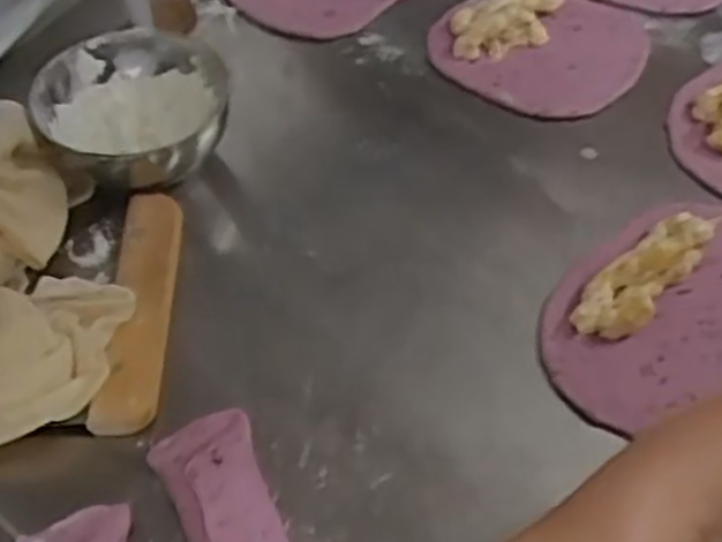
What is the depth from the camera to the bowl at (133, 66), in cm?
53.3
